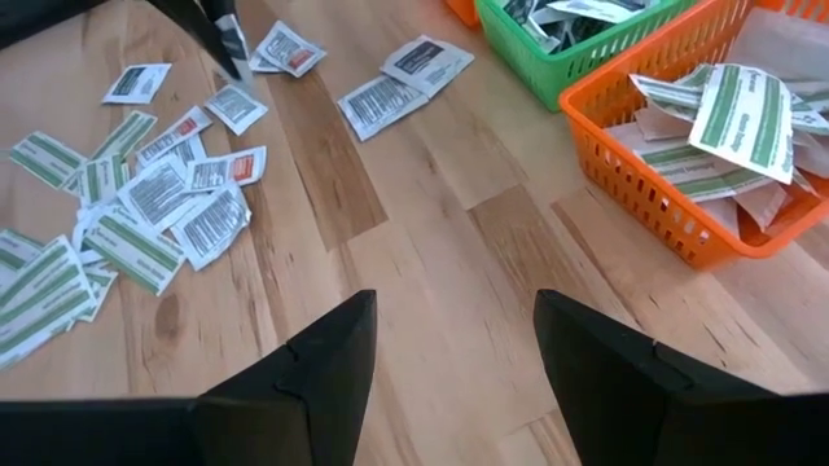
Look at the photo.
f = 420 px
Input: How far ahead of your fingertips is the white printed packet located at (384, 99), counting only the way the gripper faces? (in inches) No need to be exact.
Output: 9 in
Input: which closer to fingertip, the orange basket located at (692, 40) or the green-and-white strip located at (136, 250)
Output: The orange basket
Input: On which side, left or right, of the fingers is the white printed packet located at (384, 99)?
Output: Left
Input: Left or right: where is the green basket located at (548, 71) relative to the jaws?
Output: Right
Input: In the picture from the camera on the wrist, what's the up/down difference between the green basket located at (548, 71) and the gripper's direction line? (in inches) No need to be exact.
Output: Up 2 in
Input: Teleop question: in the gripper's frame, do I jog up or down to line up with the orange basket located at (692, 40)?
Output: Up
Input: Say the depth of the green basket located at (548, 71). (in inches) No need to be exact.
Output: 9 in
